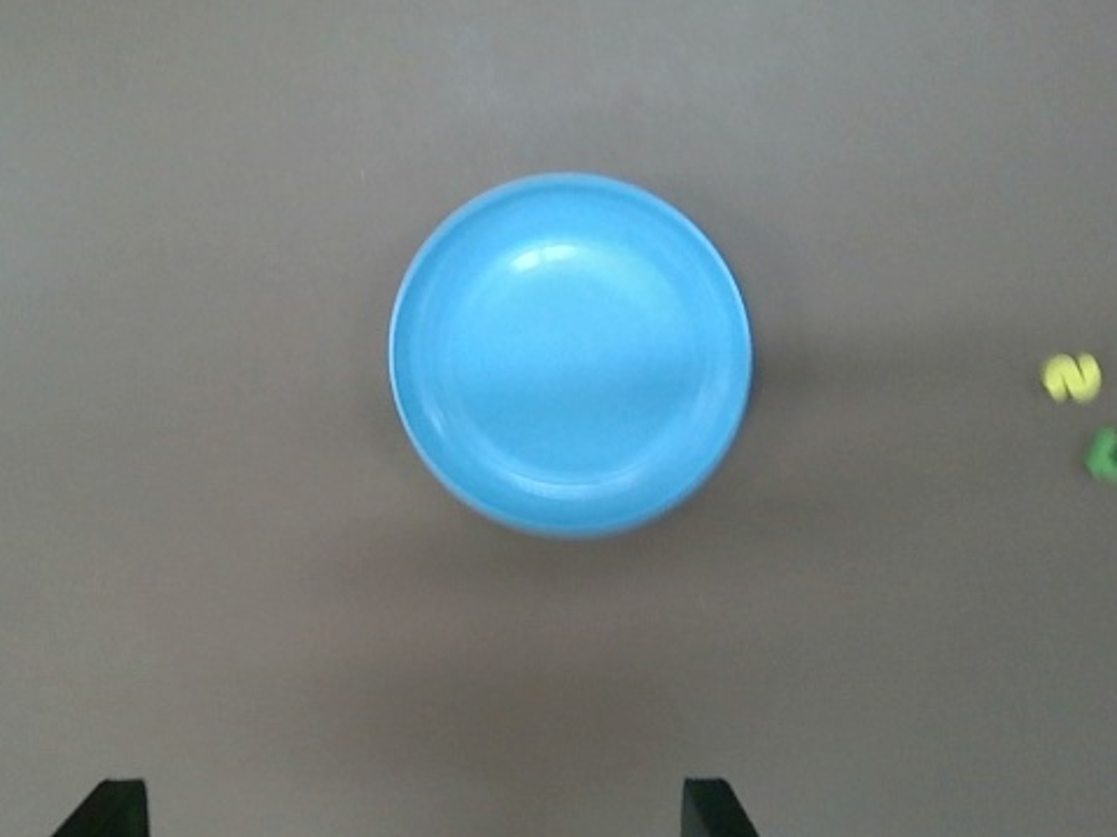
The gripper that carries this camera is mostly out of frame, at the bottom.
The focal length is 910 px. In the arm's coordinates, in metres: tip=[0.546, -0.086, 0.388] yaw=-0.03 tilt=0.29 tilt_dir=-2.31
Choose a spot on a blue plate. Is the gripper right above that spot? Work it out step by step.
Blue plate: at (570, 322)
Where the gripper would land: (583, 364)
Gap right in the picture ~ -0.008 m
Gap up in the picture ~ 0.024 m
Picture right, in the arm's axes = (cos(yaw), sin(yaw)) = (cos(-0.03), sin(-0.03)) = (1.000, -0.030)
Picture up, in the arm's axes = (-sin(yaw), cos(yaw)) = (0.030, 1.000)
Move = gap right * picture right + gap up * picture up = -0.008 * (1.000, -0.030) + 0.024 * (0.030, 1.000) = (-0.007, 0.024) m
Target = tip + move = (0.546, -0.086) + (-0.007, 0.024) = (0.539, -0.062) m
Length of the move = sqrt((-0.007)**2 + 0.024**2) = 0.025 m
Lined up (within 0.02 m)? 0.025 >= 0.02, so no
